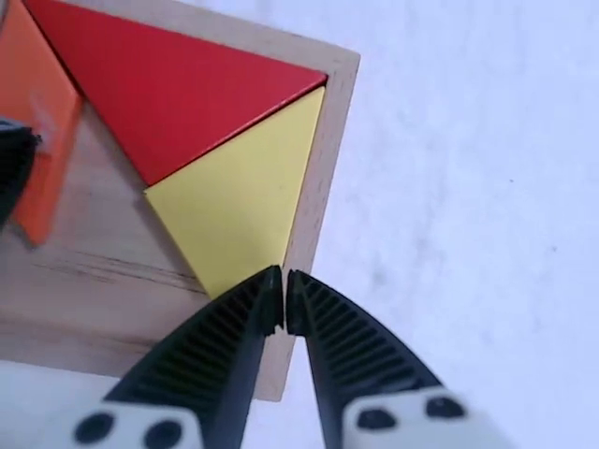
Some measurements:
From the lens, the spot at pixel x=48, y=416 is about 13.7 cm away.
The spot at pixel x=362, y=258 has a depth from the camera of 15.2 cm.
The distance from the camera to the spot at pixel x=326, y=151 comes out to 14.0 cm.
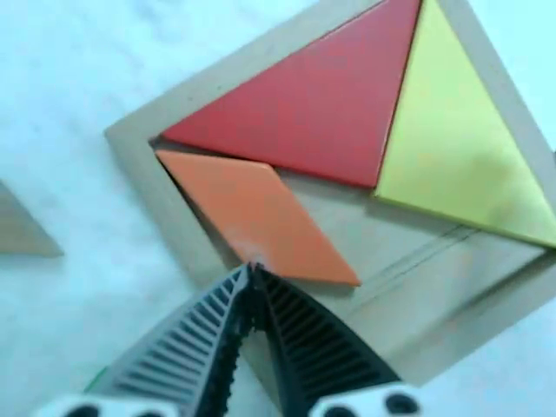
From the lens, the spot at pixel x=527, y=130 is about 12.8 cm away.
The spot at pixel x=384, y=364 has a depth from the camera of 8.5 cm.
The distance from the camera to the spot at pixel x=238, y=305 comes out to 11.0 cm.
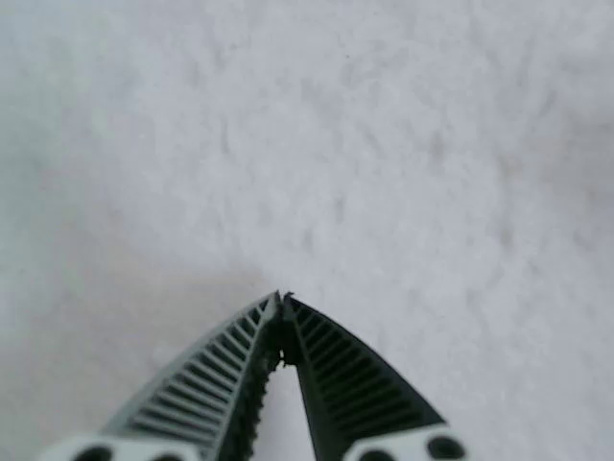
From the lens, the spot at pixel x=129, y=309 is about 13.8 cm away.
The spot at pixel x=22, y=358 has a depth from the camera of 13.8 cm.
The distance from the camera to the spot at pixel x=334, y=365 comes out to 9.8 cm.
